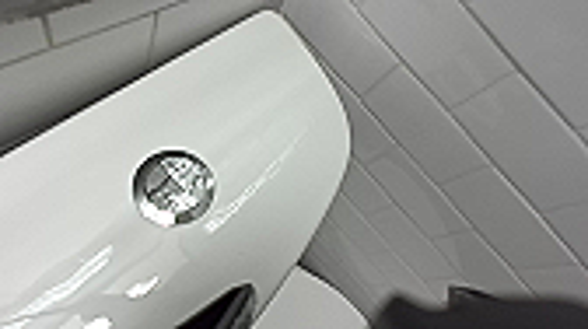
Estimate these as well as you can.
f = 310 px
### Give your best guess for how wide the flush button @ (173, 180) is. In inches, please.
2.2 in

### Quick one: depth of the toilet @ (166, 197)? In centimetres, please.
23.2 cm

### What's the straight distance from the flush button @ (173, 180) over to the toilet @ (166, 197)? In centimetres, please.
1.5 cm

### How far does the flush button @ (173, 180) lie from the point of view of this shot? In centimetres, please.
23.8 cm

